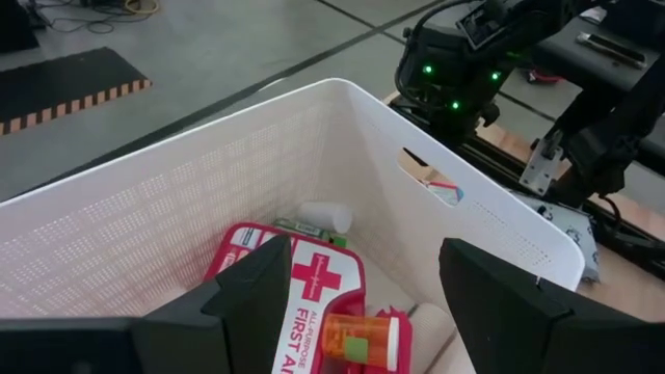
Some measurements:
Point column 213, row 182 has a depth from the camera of 31 cm.
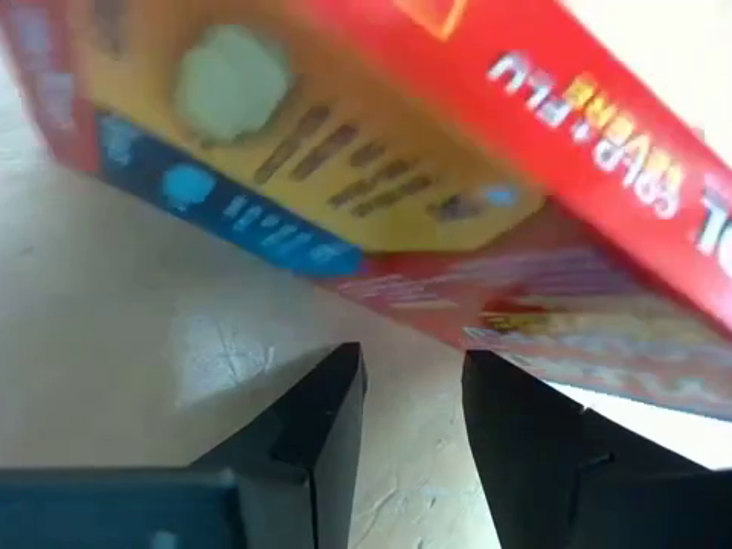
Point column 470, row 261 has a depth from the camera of 7 cm.
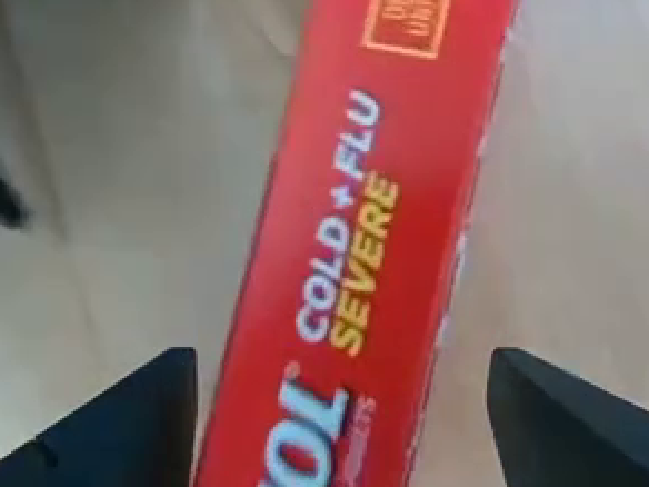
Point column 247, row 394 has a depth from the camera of 9 cm.
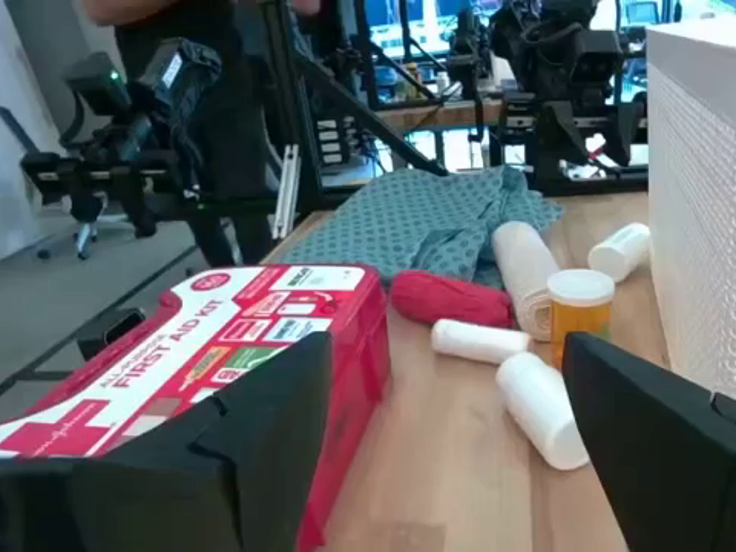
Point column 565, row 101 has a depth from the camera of 52 cm.
